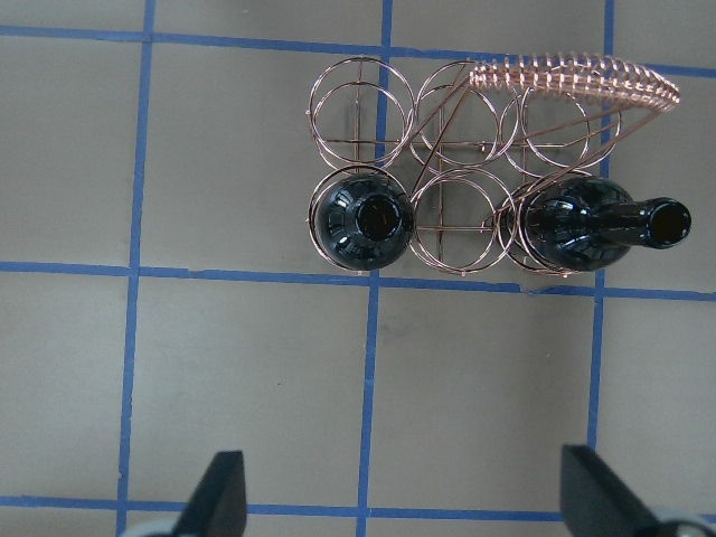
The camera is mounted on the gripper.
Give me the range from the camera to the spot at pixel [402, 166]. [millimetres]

Around 531 millimetres

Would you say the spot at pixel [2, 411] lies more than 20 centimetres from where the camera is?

Yes

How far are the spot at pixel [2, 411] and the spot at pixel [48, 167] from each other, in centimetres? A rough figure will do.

Around 25 centimetres

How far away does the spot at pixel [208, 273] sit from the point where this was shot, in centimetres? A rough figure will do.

Around 52 centimetres

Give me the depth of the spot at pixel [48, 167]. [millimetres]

Around 517 millimetres

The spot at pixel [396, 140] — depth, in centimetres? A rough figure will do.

Around 53 centimetres

